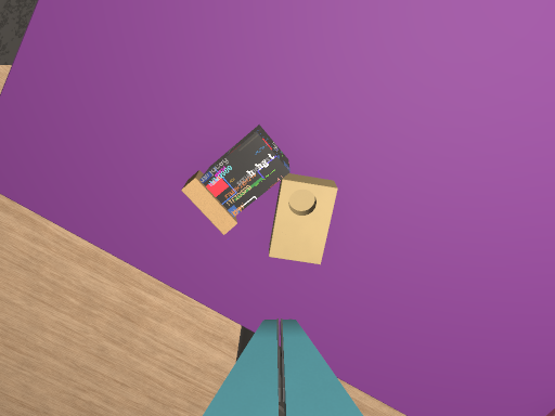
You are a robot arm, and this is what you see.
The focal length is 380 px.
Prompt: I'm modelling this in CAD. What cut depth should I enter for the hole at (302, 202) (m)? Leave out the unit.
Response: 0.015

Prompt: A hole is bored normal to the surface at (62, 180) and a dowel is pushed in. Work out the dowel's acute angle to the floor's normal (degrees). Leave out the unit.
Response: 0

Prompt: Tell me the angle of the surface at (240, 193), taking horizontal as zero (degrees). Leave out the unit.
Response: 0

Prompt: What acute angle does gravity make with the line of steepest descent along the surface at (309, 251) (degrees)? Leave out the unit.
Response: 90

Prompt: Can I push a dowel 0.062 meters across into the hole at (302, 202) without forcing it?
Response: nope

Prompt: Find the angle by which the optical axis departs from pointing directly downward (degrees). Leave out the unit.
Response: 19

